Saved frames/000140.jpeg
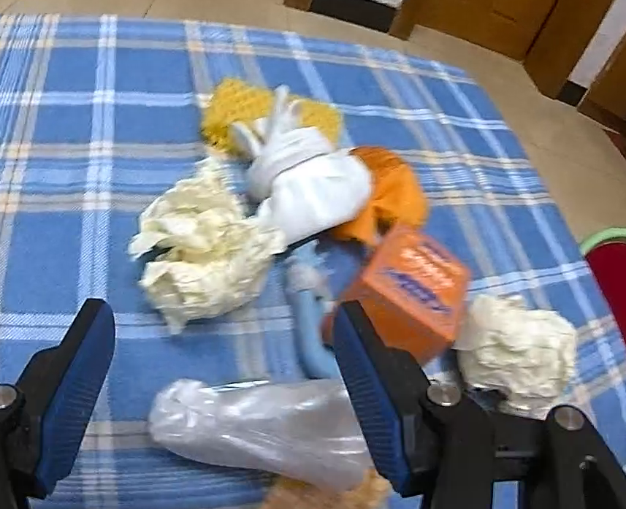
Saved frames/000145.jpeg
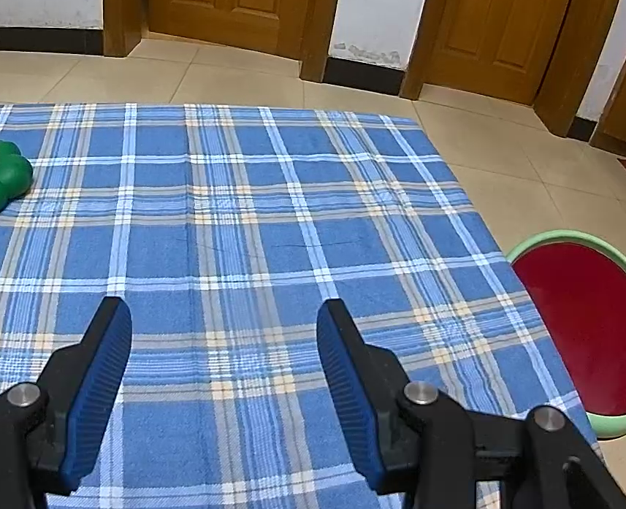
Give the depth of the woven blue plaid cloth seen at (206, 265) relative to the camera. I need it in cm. 32.5 cm
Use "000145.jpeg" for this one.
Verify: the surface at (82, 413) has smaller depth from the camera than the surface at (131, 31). yes
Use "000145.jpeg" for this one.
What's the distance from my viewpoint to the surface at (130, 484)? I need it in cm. 20.8 cm
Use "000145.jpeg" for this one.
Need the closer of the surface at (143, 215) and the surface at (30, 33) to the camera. the surface at (143, 215)
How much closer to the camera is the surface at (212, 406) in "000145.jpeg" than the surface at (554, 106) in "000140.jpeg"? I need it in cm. 164.9 cm
